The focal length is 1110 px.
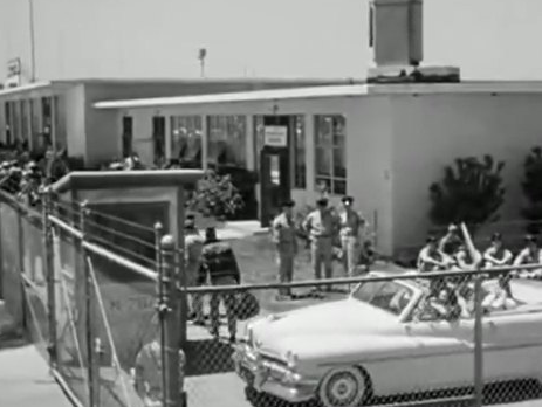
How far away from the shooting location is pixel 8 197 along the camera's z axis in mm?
13779

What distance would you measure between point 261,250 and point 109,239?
1302 cm

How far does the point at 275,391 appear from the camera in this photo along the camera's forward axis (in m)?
10.1

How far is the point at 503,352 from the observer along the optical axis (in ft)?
35.2

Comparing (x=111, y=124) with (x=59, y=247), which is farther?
(x=111, y=124)

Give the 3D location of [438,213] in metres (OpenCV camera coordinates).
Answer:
(3.42, 0.20, 22.72)

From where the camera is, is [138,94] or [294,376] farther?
[138,94]

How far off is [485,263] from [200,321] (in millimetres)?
5939

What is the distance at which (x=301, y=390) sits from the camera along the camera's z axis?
992 centimetres

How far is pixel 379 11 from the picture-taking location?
28.5 m

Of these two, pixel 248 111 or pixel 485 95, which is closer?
pixel 485 95

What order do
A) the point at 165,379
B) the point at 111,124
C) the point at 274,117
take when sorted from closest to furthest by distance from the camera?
the point at 165,379
the point at 274,117
the point at 111,124

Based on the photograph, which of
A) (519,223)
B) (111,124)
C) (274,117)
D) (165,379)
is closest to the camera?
(165,379)

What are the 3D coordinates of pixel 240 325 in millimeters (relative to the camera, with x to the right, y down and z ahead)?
(-402, 1616, 14639)

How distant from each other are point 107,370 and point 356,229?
10.9m

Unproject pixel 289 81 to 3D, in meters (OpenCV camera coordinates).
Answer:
(0.80, -5.20, 47.38)

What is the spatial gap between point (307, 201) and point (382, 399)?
17.1 meters

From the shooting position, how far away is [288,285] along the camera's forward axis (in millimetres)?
7022

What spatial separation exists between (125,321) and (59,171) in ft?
83.5

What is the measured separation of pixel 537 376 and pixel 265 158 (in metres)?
18.7

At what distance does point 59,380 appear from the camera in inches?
425

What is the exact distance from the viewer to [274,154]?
2907cm

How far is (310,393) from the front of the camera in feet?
32.5
